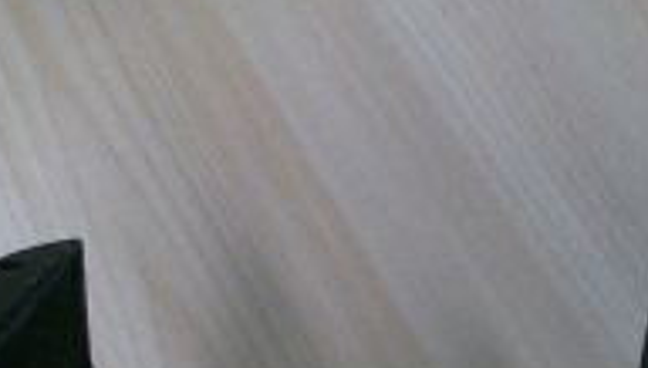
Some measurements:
[request] Guess how far the surface at (578, 116) is from the lens. No need to be exact.
[reply] Close to 0.15 meters.
[request] is the surface at (561, 153) closer than 0.3 meters to the camera
[reply] yes
[request] Depth of the surface at (477, 366) from the viewer? No need to be exact.
[reply] I'd estimate 0.14 meters.
